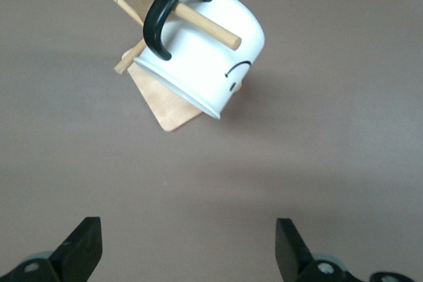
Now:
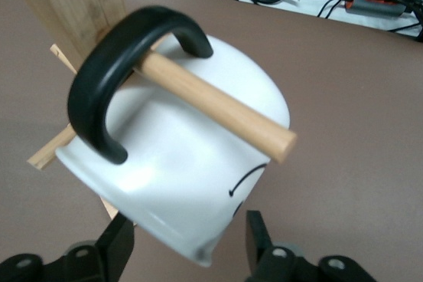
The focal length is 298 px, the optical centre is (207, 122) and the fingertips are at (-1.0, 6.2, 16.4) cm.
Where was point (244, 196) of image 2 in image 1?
[236, 79]
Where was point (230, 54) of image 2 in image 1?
out of view
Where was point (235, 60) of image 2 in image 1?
[226, 0]
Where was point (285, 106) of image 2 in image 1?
[259, 26]
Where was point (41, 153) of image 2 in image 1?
[121, 63]
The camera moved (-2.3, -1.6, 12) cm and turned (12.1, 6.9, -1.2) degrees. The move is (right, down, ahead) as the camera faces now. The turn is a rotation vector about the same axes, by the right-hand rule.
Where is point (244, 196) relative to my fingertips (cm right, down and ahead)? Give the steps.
Match in image 1: (236, 79)
Lens distortion: small
With the camera's turn undone = (236, 79) rotated by (-12.1, -6.9, 1.2) degrees = (200, 143)
Shift in y = 143 - 196 = -53 px
Pixels from centre = 143 - 122 = 21 px
Depth = (focal length × move down - pixels from centre × move ahead) / shift = (298 × (-1.6) - 21 × 12) / (-53) = (-476.8 - 252) / (-53) = -728.8 / (-53) = 13.8 cm
Right of the camera = (x - centre x) × depth / focal length = (244 - 207) × 13.8 / 298 = 1.7 cm
Down from the camera = (y - centre y) × depth / focal length = (196 - 122) × 13.8 / 298 = 3.4 cm
From the fingertips = (right, down, depth) - fingertips = (1.7, 3.4, 13.8) - (-1.0, 6.2, 16.4) = (2.7, -2.8, -2.6) cm
Is that point where the fingertips would close? no
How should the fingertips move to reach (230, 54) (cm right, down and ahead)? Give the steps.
Match in image 1: out of view, so can't triangulate
Depth ≈ 14.9 cm
Right of the camera = (x - centre x) × depth / focal length = (230 - 207) × 14.9 / 298 = 1.1 cm
Down from the camera = (y - centre y) × depth / focal length = (54 - 122) × 14.9 / 298 = -3.4 cm
From the fingertips = (right, down, depth) - fingertips = (1.1, -3.4, 14.9) - (-1.0, 6.2, 16.4) = (2.1, -9.6, -1.5) cm
Is that point where the fingertips would close? no
